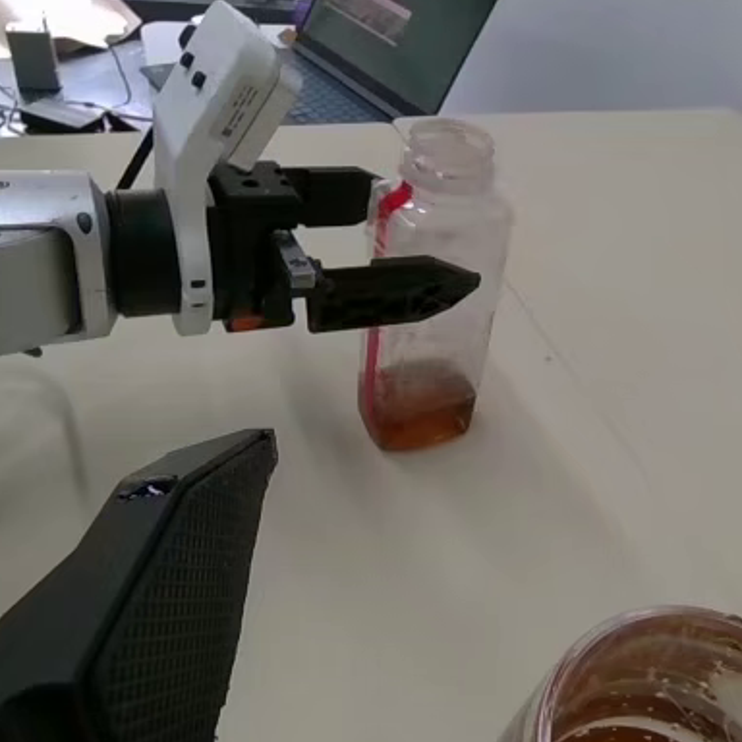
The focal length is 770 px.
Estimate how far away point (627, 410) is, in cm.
42.5
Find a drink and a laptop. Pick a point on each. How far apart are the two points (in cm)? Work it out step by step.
Drink: at (416, 404), depth ≈ 35.9 cm
Laptop: at (402, 4), depth ≈ 96.3 cm
Gap across the image ≈ 48.8 cm
Depth gap = 96.3 − 35.9 = 60.4 cm
Straight-line distance = √(gap across the image² + depth gap²) = √(48.8² + 60.4²) = 77.7 cm
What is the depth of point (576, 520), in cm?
36.2
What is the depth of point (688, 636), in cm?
14.4
